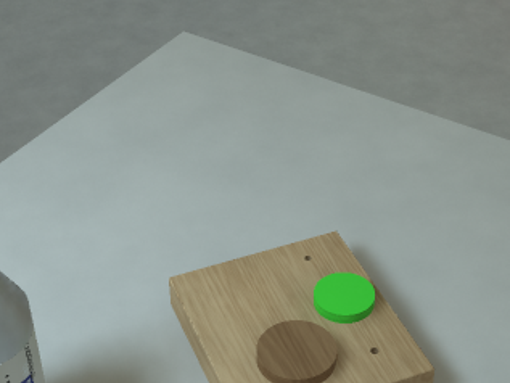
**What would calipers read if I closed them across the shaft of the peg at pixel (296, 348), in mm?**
about 50 mm

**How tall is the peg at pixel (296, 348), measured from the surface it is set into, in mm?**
about 8 mm

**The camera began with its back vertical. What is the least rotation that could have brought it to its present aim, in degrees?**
about 38 degrees

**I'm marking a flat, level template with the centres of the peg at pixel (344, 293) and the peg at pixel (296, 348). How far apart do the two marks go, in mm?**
about 59 mm

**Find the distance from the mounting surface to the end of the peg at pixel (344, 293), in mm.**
about 8 mm

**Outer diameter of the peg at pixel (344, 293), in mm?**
about 40 mm

